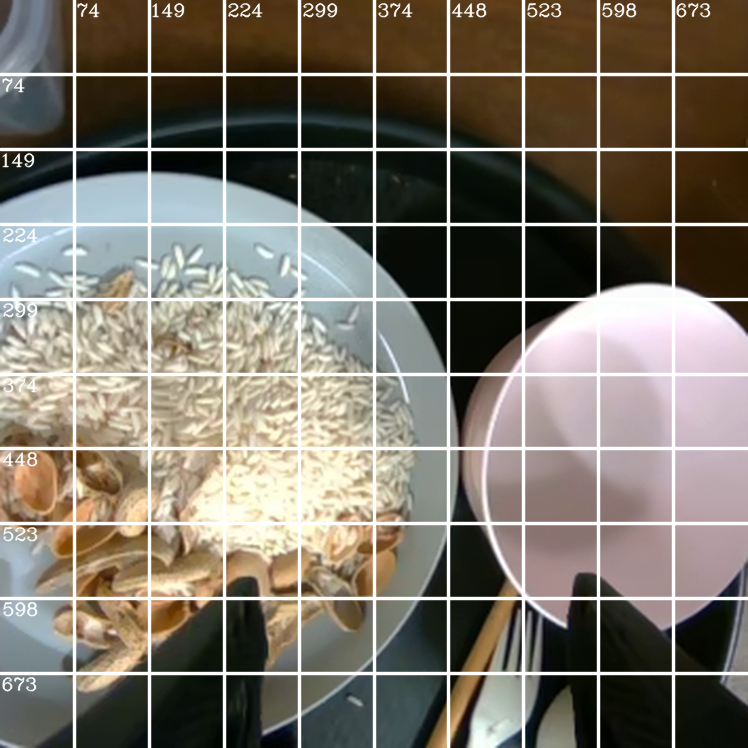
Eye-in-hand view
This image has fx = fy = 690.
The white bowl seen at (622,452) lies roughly 20.4 cm from the fingertips.
